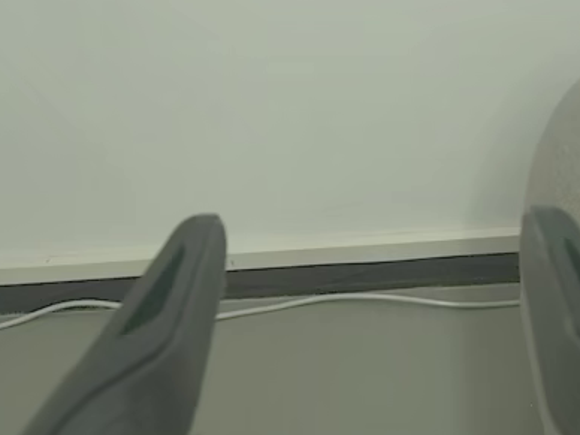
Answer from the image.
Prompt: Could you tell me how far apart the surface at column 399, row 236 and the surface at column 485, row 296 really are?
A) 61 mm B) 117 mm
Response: B

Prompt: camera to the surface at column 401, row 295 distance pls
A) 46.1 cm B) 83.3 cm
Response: B

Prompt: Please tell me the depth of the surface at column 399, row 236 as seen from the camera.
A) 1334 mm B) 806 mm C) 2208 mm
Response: B

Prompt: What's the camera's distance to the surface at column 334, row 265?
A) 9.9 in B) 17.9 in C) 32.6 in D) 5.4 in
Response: C

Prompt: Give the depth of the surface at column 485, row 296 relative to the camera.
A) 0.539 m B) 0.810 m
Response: B

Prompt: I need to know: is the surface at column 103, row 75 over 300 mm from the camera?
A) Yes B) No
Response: A

